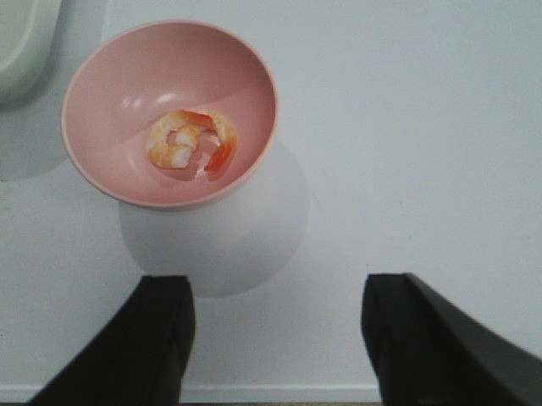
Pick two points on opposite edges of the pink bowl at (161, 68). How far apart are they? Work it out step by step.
True span ≈ 13.2 cm
Edges: (62, 114), (276, 114)
Apparent span = 276 - 62 = 214 px
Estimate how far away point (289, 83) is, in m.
0.343
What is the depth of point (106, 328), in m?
0.097
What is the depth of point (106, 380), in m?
0.080
